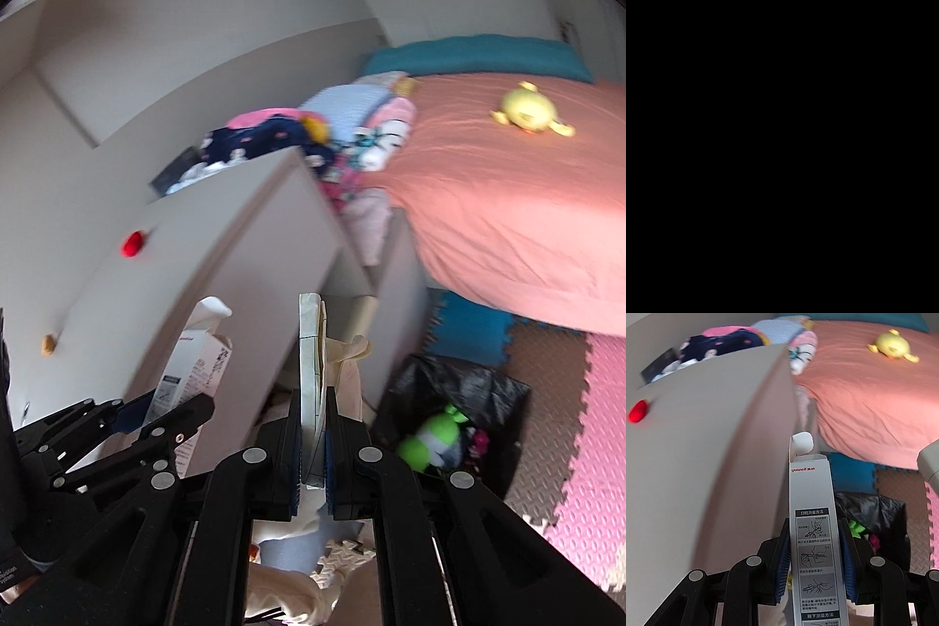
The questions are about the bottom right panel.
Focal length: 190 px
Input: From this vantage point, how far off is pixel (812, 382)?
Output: Measured from the camera, pixel (812, 382) is 27.2 inches away.
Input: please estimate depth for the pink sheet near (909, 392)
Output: The pink sheet near (909, 392) lies at roughly 23.2 inches from the camera.
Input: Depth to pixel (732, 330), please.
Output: Pixel (732, 330) has a depth from the camera of 21.3 inches.
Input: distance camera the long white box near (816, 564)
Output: The estimated depth of the long white box near (816, 564) from the camera is 3.4 inches.
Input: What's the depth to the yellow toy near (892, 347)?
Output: The yellow toy near (892, 347) is at a depth of 27.8 inches.
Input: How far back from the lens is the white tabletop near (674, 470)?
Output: The estimated depth of the white tabletop near (674, 470) from the camera is 6.6 inches.
